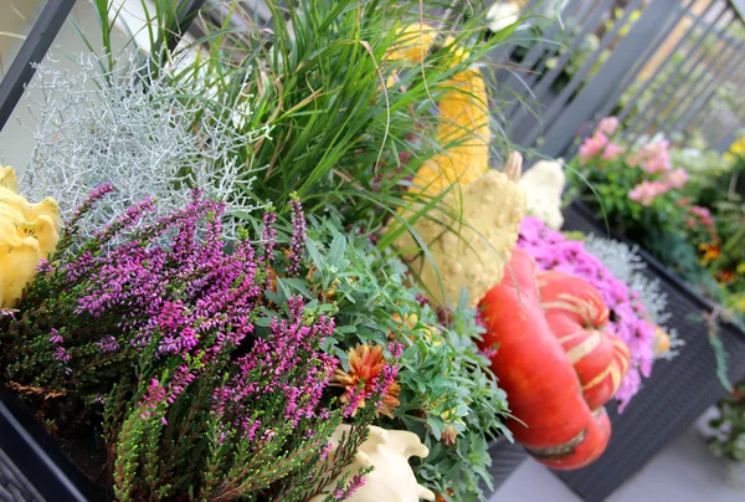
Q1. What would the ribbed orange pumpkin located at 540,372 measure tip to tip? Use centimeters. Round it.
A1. The longest measurement of the ribbed orange pumpkin located at 540,372 is around 18 cm.

